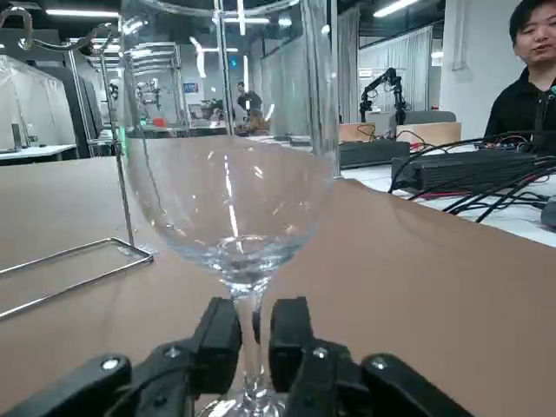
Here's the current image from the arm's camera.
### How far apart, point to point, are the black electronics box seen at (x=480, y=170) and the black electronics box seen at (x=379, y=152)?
381 mm

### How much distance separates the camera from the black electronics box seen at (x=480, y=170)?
619 mm

